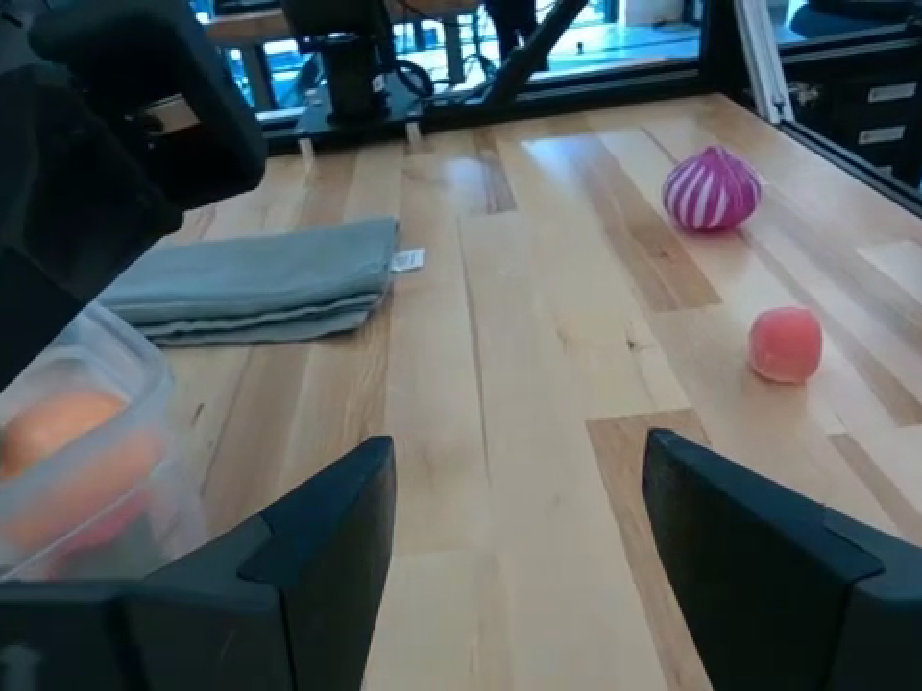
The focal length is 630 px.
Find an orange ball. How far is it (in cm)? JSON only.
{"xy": [786, 333], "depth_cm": 26.2}
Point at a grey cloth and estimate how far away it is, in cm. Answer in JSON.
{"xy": [273, 288], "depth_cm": 37.2}
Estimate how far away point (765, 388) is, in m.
0.273
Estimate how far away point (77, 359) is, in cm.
24.4
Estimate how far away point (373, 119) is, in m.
0.617
